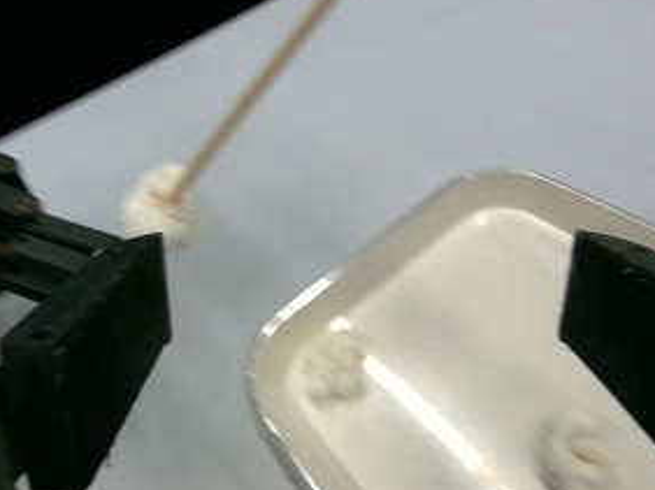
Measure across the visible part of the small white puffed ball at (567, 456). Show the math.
True size: about 2.1 cm
Endpoints: (540, 456), (614, 456)
Size in pixels = 614 - 540 = 74 px
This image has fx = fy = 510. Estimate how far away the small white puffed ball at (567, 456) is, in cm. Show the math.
Distance = focal length * true size / size in pixels = 510 * 2.1 / 74 = 14.5 cm
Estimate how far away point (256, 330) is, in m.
0.218
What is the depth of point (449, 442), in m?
0.164
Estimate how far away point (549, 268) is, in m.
0.201
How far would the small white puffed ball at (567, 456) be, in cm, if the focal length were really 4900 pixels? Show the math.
Distance = focal length * true size / size in pixels = 4900 * 2.1 / 74 = 139.1 cm
